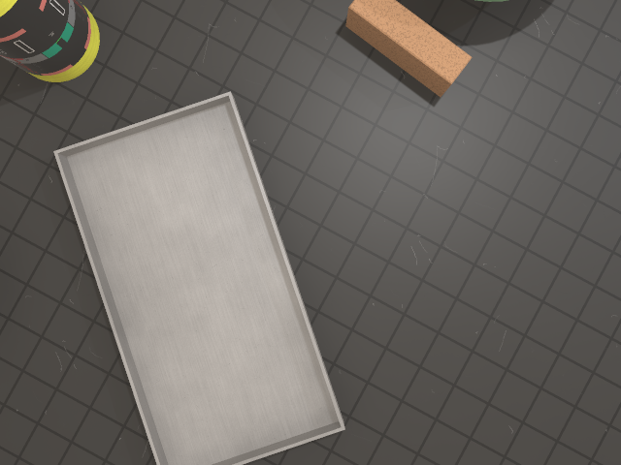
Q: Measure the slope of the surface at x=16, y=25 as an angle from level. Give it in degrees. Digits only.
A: 90
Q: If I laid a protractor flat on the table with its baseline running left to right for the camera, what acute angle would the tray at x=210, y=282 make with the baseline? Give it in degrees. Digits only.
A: 71
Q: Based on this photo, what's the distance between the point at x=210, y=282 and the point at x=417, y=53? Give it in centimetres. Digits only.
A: 20
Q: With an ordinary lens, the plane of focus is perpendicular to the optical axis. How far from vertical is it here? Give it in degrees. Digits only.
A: 89
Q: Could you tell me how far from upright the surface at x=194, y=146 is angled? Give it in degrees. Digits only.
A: 90
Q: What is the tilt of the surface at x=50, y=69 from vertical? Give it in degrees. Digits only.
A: 0
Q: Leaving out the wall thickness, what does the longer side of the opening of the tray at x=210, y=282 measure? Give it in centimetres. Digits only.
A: 23
